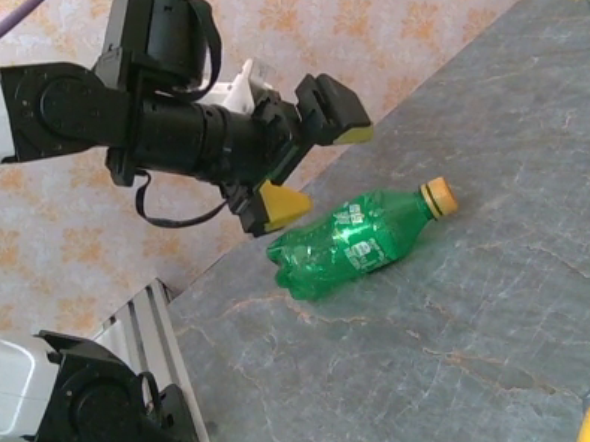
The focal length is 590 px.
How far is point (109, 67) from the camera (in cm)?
40.3
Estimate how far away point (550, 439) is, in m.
0.314
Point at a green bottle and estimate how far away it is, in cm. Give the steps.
Pixel: (372, 230)
Edges: (277, 276), (450, 192)
Span in the image = sqrt((450 - 277)**2 + (276 - 192)**2) = 192 px
Actual span ~ 16.0 cm
Distance = focal length * actual span / span in the image = 590 * 16.0 / 192 = 49.2 cm
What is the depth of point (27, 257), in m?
0.676
